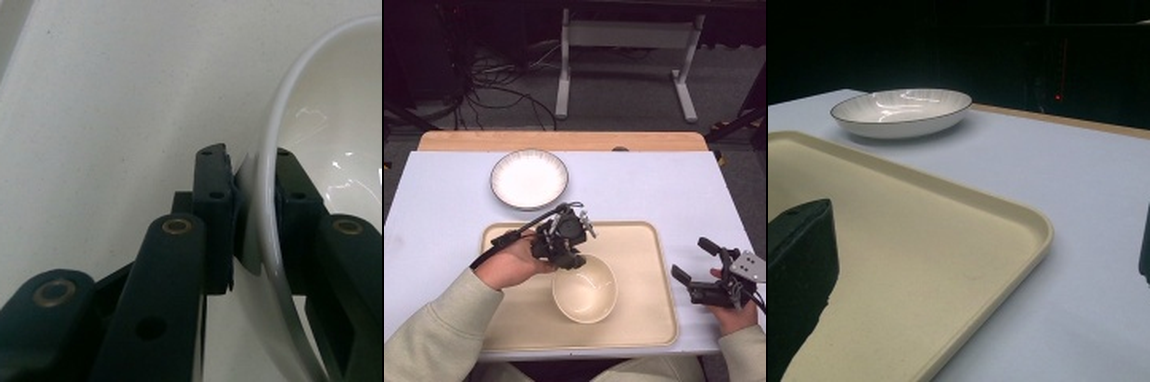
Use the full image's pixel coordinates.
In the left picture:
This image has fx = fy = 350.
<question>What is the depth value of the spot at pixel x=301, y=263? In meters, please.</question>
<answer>0.074 meters</answer>
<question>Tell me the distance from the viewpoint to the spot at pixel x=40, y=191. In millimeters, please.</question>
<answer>160 millimeters</answer>
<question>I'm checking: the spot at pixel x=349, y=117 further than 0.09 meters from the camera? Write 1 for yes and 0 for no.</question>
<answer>1</answer>
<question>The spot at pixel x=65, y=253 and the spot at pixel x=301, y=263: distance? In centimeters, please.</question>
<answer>11.6 centimeters</answer>
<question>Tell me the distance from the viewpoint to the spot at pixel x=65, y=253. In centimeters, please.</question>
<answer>15.8 centimeters</answer>
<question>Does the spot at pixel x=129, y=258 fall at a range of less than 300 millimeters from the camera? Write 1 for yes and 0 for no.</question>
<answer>1</answer>
